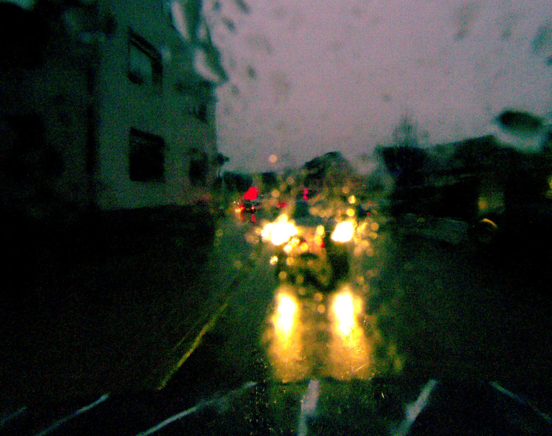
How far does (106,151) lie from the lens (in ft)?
29.8

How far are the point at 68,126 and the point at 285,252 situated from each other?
5.99m

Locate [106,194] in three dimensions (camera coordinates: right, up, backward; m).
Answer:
(-4.07, 0.57, -9.10)

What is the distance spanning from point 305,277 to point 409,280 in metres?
2.45

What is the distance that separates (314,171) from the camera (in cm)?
7424

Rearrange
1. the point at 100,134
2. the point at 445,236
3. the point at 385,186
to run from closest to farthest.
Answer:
the point at 100,134, the point at 445,236, the point at 385,186

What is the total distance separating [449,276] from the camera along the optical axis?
7446 mm

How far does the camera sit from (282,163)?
4722cm

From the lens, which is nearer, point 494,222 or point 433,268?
point 433,268

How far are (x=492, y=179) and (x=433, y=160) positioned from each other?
1571 inches

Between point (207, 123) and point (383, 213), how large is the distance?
22786mm

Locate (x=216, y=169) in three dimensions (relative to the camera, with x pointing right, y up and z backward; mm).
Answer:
(-2666, 2292, -16765)

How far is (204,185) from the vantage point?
15.7m

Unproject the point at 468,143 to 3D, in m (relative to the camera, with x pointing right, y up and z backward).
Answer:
(28.77, 11.08, -48.65)

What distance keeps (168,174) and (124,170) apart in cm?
245

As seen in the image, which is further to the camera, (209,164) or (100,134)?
(209,164)

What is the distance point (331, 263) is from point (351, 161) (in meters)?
66.8

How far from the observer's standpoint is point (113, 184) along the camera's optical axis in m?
9.29

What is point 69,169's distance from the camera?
8966mm

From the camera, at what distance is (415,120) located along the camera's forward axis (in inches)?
762

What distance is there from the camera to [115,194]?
372 inches

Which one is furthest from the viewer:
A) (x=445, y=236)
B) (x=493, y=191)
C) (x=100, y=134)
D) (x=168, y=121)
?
(x=493, y=191)

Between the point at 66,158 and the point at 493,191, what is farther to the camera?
the point at 493,191
